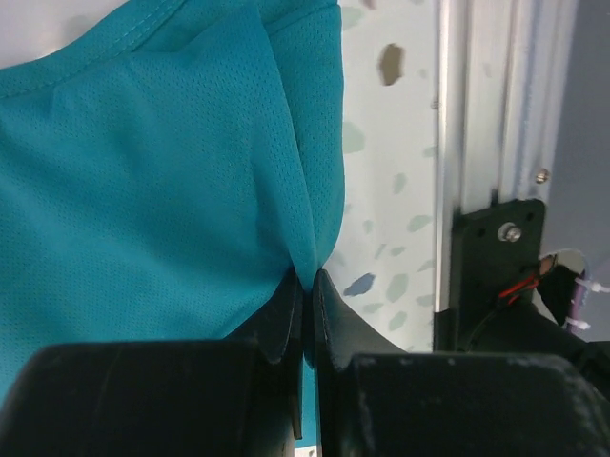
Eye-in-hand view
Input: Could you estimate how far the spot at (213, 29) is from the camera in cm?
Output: 13 cm.
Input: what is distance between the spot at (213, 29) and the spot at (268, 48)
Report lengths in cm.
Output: 2 cm.
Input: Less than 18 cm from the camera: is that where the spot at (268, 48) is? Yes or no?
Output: Yes.
